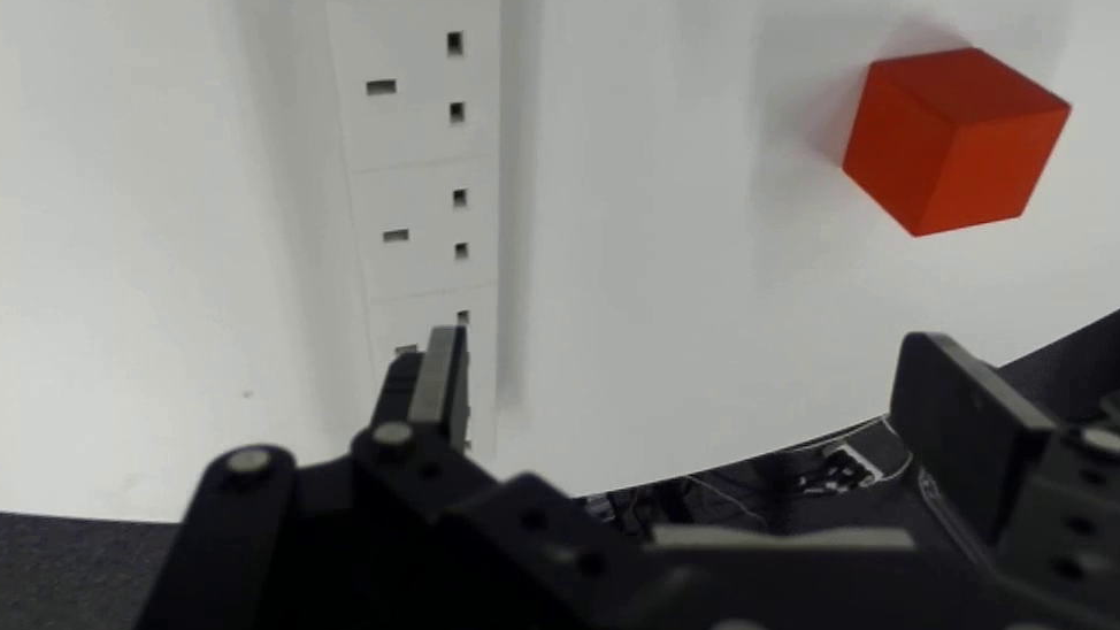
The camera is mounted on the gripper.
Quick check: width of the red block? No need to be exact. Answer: 0.08 m
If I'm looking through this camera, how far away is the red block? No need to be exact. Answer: 0.27 m
